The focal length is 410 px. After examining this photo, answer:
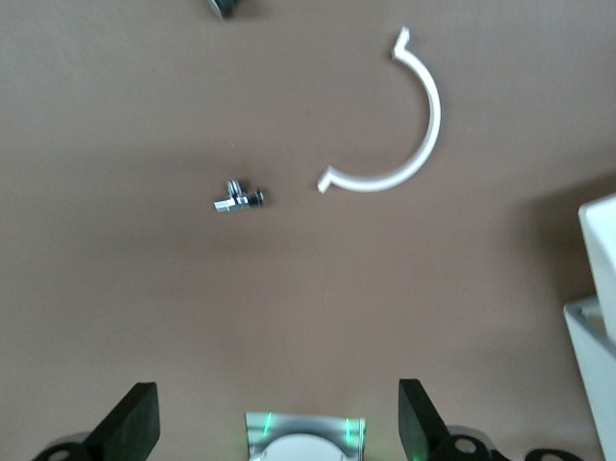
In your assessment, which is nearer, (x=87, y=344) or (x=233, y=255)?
(x=233, y=255)

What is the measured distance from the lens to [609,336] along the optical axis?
1.510 feet

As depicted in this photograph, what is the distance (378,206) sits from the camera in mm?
509

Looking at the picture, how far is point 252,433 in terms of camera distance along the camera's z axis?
658 mm

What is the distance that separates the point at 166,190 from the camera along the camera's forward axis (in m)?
0.52

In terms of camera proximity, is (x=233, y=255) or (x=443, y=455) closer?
(x=443, y=455)

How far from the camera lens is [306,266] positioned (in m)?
0.55

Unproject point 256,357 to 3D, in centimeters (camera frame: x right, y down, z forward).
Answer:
(-7.7, 19.1, 60.6)

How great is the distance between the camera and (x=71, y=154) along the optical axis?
51.5cm

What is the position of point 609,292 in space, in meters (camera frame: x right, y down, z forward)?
(0.313, 0.065, 0.419)

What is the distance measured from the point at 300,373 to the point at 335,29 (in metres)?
0.47

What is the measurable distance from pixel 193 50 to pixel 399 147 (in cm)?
26.0

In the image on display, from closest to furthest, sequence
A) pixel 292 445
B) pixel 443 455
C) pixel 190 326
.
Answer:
pixel 443 455 → pixel 190 326 → pixel 292 445

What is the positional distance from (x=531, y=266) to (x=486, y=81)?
0.794ft

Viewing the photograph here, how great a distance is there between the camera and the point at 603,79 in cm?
44.0

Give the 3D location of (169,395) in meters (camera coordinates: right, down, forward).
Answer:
(-0.222, 0.265, 0.644)

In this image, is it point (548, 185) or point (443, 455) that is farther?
point (548, 185)

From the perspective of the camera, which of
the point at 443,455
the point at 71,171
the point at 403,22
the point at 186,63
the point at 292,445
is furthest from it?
the point at 292,445

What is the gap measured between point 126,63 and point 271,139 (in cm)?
18.9

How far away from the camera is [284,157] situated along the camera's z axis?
1.627ft

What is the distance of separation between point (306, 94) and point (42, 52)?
314mm

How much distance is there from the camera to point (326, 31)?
1.457 ft

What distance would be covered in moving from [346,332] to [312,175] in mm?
232
